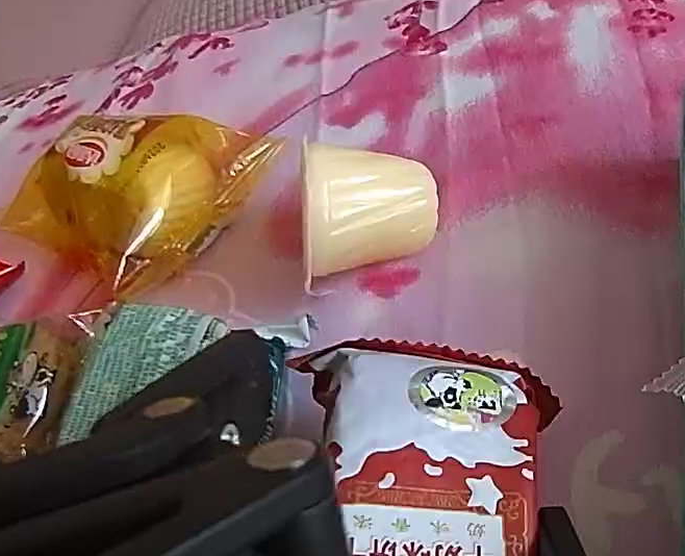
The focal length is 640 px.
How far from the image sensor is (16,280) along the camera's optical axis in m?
0.240

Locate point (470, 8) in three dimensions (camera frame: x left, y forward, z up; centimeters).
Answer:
(-5.1, 25.0, 11.5)

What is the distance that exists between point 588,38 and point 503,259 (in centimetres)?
10.7

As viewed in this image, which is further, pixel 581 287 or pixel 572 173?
pixel 572 173

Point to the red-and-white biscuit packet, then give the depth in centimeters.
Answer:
[439,520], 10.0 centimeters

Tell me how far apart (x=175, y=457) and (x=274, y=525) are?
0.018m

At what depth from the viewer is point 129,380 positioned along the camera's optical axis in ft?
0.505

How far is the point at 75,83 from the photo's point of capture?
0.349 m

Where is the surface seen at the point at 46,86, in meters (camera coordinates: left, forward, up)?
(0.190, 0.367, 0.125)

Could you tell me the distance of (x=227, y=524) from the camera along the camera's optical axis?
0.200ft

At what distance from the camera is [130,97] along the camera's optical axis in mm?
298

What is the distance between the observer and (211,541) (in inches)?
2.34

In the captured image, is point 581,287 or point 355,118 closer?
point 581,287

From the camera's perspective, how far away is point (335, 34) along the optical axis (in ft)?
0.884

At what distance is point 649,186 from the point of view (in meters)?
0.168

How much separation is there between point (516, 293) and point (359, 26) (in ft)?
0.530

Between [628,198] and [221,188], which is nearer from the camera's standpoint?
[628,198]

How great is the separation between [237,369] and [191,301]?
97mm
